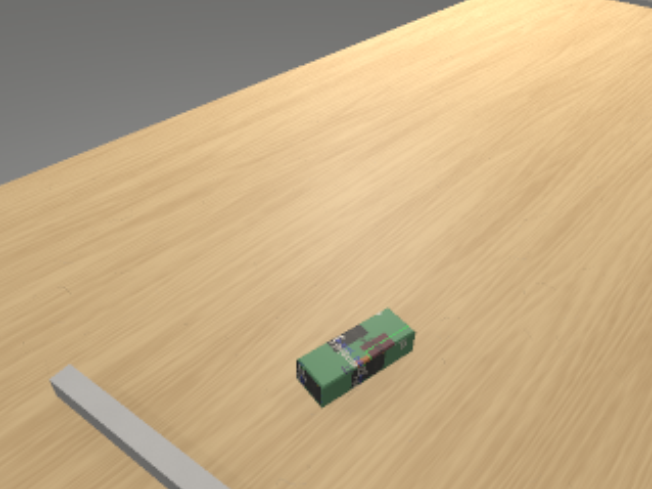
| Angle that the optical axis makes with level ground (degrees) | 40 degrees |
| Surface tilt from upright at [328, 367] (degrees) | 89 degrees |
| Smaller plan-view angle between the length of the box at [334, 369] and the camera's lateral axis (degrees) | 37 degrees |
